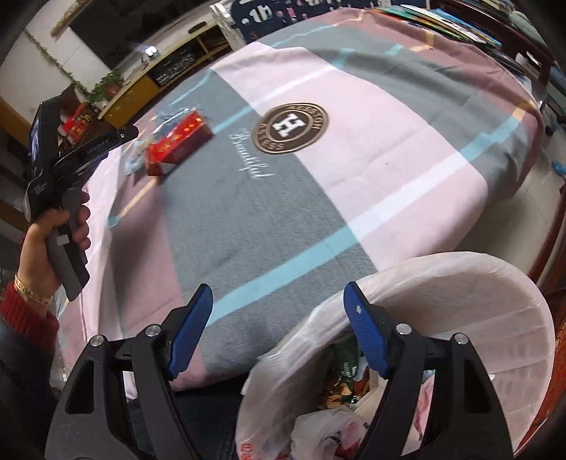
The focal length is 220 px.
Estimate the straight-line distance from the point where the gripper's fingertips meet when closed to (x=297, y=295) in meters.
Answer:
0.024

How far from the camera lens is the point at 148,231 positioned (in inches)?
9.07

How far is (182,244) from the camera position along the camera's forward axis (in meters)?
0.201

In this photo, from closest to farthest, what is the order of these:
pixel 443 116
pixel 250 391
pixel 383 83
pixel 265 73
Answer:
pixel 250 391 → pixel 443 116 → pixel 383 83 → pixel 265 73

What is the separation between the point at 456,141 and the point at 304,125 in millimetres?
155

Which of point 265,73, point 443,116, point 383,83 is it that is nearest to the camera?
point 443,116

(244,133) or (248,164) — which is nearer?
(248,164)

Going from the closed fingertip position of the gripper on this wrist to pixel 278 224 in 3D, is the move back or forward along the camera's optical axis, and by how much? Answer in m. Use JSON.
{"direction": "forward", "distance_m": 0.044}

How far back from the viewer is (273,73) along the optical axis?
0.876 feet

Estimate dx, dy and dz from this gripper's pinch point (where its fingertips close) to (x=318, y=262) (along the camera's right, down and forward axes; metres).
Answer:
(0.026, -0.013, 0.022)

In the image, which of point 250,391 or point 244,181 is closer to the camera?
point 250,391

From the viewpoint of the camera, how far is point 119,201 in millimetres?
289

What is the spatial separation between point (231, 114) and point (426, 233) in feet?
0.865

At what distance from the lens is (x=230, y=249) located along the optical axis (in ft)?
0.591

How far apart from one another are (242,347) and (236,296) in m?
0.040

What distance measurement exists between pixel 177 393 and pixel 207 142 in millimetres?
297

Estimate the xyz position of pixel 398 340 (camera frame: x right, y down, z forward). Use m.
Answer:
(0.045, 0.043, 0.067)

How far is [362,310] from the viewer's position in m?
0.092

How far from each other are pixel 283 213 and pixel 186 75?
2299 mm

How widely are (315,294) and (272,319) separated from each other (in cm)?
3.5

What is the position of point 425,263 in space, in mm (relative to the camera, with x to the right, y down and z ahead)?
(92, 22, 115)

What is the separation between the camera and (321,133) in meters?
0.194

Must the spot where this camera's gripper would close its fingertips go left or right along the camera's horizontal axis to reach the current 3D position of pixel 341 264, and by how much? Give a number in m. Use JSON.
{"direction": "right", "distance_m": 0.041}

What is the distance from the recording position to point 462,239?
123 mm

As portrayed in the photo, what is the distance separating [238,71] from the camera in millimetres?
309

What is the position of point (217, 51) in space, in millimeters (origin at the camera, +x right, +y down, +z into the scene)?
(-623, -1755, 1537)

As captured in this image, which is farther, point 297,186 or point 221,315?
point 297,186
